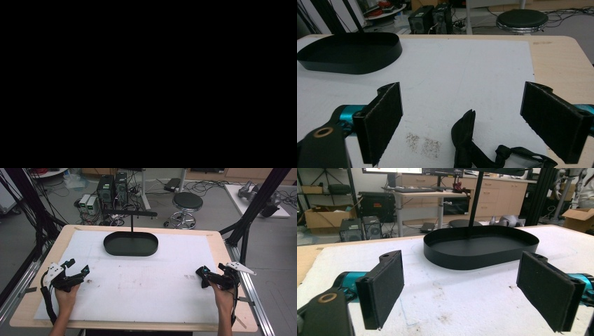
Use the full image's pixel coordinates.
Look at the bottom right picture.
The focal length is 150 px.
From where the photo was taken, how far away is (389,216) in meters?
2.621

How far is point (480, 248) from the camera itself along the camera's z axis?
1.261 ft

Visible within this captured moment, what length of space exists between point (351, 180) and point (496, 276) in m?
2.848

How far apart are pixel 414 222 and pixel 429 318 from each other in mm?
2623

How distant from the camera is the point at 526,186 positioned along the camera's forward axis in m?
3.039

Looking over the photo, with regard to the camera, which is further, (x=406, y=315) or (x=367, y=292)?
(x=406, y=315)

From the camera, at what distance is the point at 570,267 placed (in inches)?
12.81

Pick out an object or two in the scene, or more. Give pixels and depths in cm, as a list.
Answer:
- black oval tray (479, 258): 28.7 cm

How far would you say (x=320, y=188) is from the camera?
2.385m

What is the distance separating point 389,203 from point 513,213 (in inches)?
98.15

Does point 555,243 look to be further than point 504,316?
Yes

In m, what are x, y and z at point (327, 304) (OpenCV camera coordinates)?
(-0.043, 0.019, 0.054)

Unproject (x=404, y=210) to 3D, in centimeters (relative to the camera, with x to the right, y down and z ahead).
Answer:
(-50.2, -51.0, 185.4)

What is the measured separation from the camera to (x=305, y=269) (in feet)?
0.909

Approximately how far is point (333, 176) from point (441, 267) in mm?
3188

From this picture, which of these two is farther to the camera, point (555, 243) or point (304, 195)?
point (304, 195)

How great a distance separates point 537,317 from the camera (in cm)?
19.9

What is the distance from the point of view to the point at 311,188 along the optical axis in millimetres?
2353
